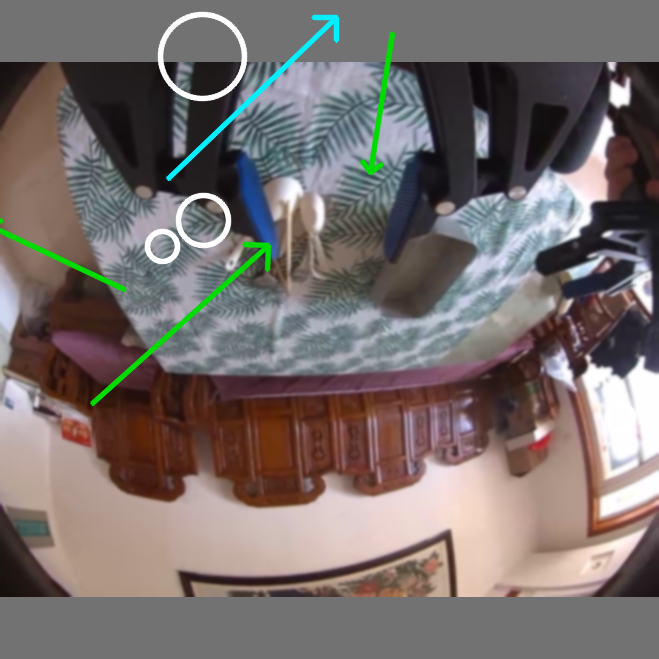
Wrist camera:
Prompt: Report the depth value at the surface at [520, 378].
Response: 1519 millimeters

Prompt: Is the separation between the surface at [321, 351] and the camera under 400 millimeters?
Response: no

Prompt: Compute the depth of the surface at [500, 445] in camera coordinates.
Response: 1666 millimeters

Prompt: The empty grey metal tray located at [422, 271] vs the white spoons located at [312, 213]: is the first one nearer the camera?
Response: no

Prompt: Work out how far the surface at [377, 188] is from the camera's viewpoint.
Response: 302 millimeters

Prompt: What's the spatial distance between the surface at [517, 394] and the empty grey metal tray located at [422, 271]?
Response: 1862 millimeters

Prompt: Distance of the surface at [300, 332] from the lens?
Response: 583 millimeters

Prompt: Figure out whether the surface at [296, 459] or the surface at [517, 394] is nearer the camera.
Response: the surface at [296, 459]

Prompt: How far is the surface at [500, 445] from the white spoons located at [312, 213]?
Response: 2398 millimeters

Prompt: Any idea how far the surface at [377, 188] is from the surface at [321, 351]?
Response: 470 millimeters

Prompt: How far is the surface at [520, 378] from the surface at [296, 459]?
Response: 1709 millimeters

